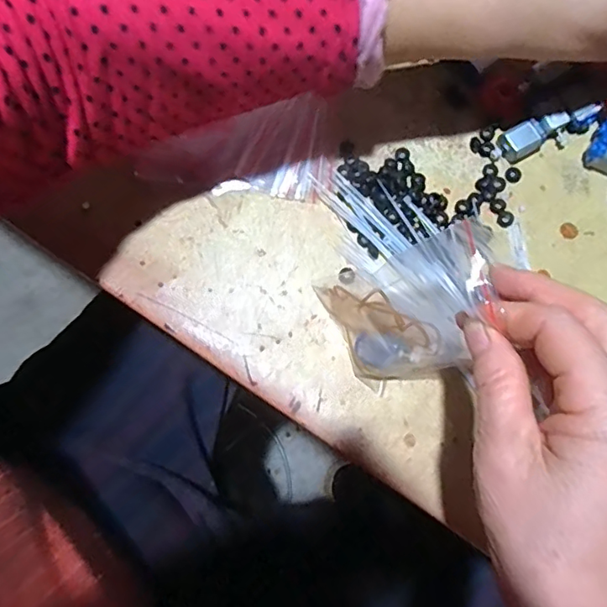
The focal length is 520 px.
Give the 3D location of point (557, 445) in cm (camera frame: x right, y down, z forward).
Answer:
(8.9, 4.9, 18.8)

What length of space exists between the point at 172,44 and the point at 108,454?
31.9 centimetres

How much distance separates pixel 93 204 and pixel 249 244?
0.10 metres

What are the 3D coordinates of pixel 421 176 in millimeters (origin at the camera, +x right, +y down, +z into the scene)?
(78, -84, 333)

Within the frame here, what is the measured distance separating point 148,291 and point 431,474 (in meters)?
0.20

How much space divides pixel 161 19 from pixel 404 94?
19.2 cm

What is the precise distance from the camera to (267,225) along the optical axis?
331 millimetres

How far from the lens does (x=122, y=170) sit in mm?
323

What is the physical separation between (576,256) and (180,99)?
0.26 m

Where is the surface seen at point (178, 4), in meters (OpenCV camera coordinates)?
(-0.053, -0.126, 0.206)

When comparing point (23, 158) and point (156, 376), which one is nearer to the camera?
point (23, 158)

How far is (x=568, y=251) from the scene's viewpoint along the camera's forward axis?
1.085ft

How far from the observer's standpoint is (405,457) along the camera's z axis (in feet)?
1.00

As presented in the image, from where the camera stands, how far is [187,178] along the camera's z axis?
338mm

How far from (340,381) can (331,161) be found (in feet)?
0.46

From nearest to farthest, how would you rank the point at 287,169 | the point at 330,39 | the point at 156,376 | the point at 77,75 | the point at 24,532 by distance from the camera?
the point at 77,75, the point at 330,39, the point at 24,532, the point at 287,169, the point at 156,376

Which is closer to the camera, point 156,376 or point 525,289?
point 525,289

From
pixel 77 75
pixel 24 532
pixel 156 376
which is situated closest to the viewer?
pixel 77 75

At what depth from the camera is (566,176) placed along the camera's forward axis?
1.107ft

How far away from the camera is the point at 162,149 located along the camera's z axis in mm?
324

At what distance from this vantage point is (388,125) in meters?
0.34

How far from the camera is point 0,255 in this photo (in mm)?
991

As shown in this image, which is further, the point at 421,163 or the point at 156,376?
the point at 156,376
